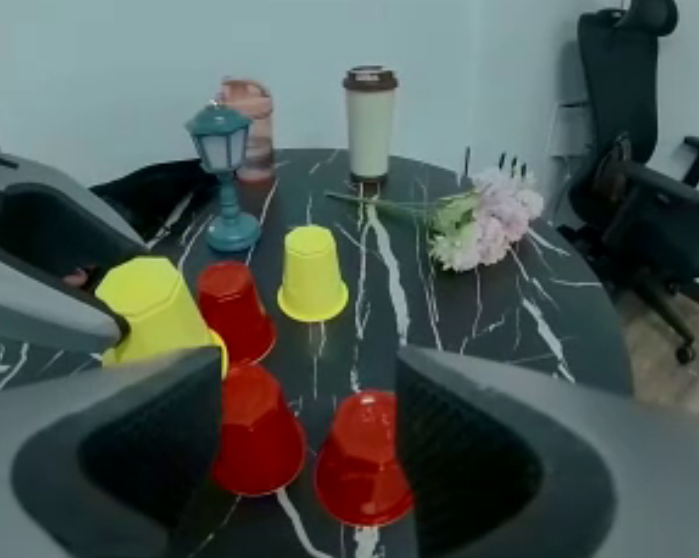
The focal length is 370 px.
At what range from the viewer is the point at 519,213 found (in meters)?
0.446

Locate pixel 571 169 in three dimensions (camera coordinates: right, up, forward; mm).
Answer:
(914, 398, 1354)

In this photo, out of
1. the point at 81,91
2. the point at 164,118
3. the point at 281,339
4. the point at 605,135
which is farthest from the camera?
the point at 605,135

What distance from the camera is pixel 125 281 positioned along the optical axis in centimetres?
18.2

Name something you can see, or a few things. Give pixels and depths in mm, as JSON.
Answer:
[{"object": "lidded paper coffee cup", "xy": [368, 123], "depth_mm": 543}, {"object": "office chair", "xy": [649, 191], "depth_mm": 891}, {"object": "teal lantern", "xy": [222, 154], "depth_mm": 386}, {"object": "yellow cup", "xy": [312, 274], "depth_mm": 353}]

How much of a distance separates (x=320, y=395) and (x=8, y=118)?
27.80 inches

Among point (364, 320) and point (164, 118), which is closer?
point (364, 320)

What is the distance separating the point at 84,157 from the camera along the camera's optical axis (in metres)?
0.576

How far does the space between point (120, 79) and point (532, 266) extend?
739 mm

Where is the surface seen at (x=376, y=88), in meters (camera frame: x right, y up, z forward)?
(0.046, 0.281, 0.500)

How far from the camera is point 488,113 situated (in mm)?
1012

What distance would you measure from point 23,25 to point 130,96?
0.785 feet

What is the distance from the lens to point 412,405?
10.4 centimetres

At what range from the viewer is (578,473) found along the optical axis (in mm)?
56

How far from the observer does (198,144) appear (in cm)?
37.8

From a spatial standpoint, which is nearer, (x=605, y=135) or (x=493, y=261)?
(x=493, y=261)

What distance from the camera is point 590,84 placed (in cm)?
92.1

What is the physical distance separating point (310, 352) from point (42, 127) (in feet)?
2.094
